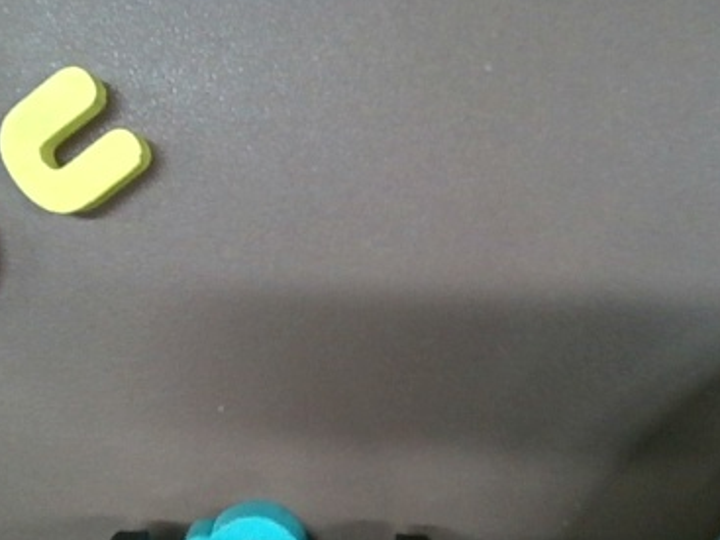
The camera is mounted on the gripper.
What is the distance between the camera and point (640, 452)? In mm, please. Roughly 157 mm from the viewpoint.
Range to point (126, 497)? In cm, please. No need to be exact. Close to 16 cm.
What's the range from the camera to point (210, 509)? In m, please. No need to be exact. That's 0.16 m.
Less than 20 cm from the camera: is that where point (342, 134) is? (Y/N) Y
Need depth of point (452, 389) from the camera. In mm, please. It's roughly 157 mm from the lens.
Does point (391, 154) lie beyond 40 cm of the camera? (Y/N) N
